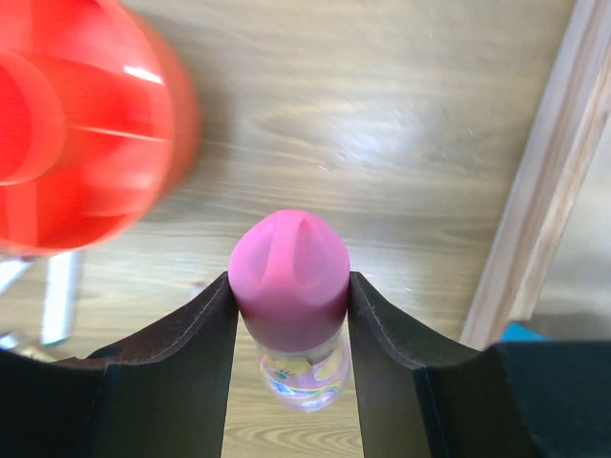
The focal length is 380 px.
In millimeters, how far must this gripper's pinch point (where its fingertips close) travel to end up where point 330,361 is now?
41

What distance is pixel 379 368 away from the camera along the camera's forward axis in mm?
76

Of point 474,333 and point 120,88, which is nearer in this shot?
point 120,88

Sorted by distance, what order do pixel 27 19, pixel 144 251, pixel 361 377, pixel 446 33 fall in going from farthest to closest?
pixel 144 251, pixel 446 33, pixel 27 19, pixel 361 377

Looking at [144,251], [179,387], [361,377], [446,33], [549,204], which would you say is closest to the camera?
[179,387]

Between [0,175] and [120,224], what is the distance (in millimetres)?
65

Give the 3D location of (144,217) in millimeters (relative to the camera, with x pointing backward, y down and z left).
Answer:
(-300, -11, 131)

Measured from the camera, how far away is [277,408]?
34.5 cm

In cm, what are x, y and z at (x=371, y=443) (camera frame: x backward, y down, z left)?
(-9.0, 5.1, -1.5)

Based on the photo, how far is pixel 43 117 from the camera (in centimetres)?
16.9

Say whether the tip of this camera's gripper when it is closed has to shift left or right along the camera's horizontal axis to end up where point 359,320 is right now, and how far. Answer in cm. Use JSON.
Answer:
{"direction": "right", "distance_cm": 2.0}

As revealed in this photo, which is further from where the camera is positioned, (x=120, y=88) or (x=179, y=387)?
(x=120, y=88)

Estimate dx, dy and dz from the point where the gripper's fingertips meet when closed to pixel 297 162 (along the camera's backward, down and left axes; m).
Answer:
(-0.143, -0.073, 0.002)

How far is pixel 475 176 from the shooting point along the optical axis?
0.974ft

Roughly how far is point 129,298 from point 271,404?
0.159 meters

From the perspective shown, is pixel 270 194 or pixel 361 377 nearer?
pixel 361 377

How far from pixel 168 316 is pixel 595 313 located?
36.8 cm

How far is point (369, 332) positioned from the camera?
0.290 feet

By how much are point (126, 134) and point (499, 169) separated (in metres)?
0.268

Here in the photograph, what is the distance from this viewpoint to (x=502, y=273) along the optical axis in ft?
0.950

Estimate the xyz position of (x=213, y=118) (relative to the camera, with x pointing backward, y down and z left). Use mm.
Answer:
(-283, -85, 72)

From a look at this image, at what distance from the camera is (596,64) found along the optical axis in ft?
0.772

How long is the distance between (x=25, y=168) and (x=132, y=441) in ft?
0.528

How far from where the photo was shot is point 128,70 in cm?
20.6

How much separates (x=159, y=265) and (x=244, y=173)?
0.346 feet

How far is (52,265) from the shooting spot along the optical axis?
0.307 meters

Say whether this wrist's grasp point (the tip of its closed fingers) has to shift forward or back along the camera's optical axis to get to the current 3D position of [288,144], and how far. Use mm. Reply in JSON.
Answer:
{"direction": "forward", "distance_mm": 140}
